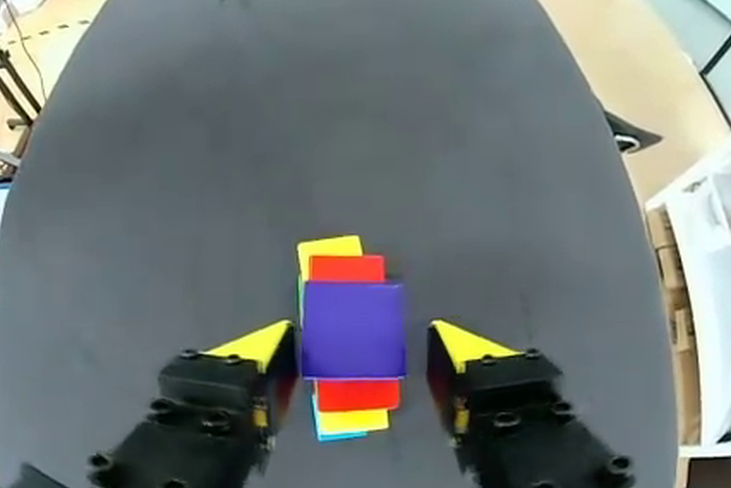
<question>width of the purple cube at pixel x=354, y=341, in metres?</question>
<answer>0.036 metres</answer>
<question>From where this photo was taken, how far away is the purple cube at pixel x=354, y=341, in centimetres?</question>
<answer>12.4 centimetres</answer>
